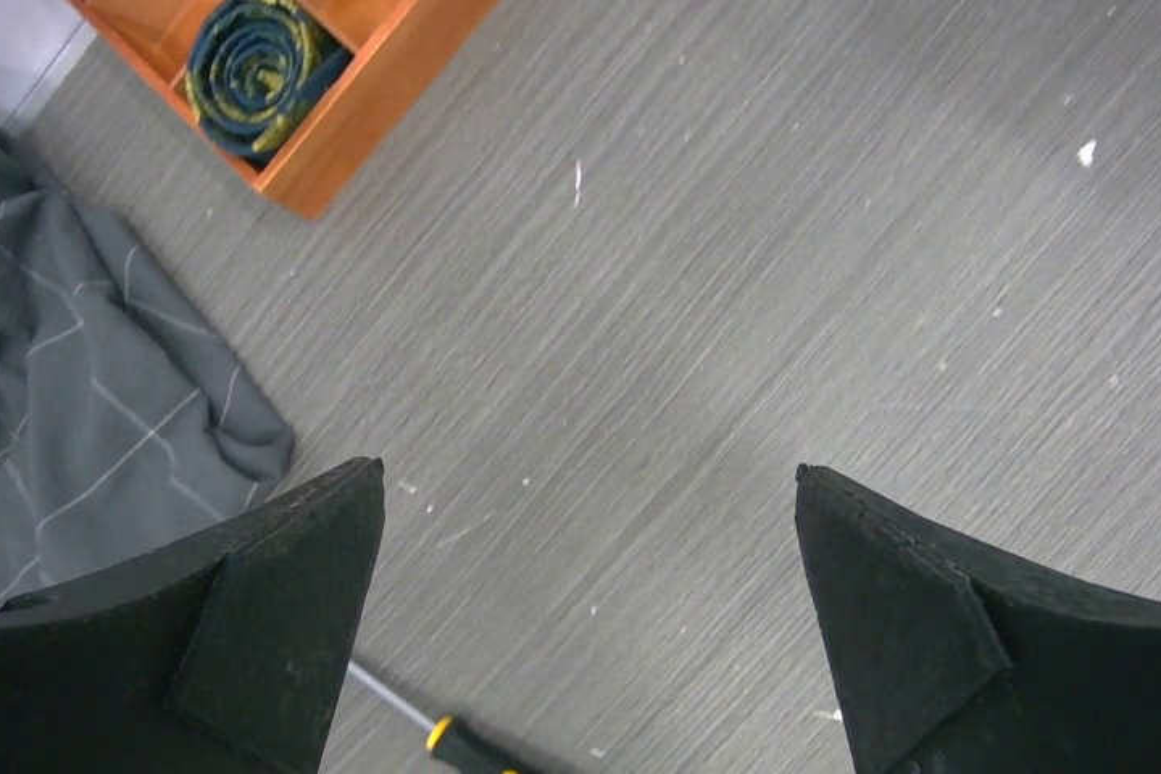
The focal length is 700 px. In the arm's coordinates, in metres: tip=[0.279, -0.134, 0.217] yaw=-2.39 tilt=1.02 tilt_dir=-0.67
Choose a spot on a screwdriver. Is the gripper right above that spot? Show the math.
Screwdriver: at (455, 745)
Spot straight below the gripper: (691, 480)
Offset right in the picture ~ -0.116 m
Offset up in the picture ~ -0.130 m
Picture right, in the arm's axes = (cos(yaw), sin(yaw)) = (cos(-2.39), sin(-2.39)) = (-0.731, -0.683)
Picture up, in the arm's axes = (-sin(yaw), cos(yaw)) = (0.683, -0.731)
Move = offset right * picture right + offset up * picture up = -0.116 * (-0.731, -0.683) + (-0.130) * (0.683, -0.731) = (-0.004, 0.174) m
Goal = tip + move = (0.279, -0.134) + (-0.004, 0.174) = (0.275, 0.040) m
Distance to move = sqrt((-0.004)**2 + 0.174**2) = 0.174 m
Lined up (within 0.02 m)? 0.174 >= 0.02, so no
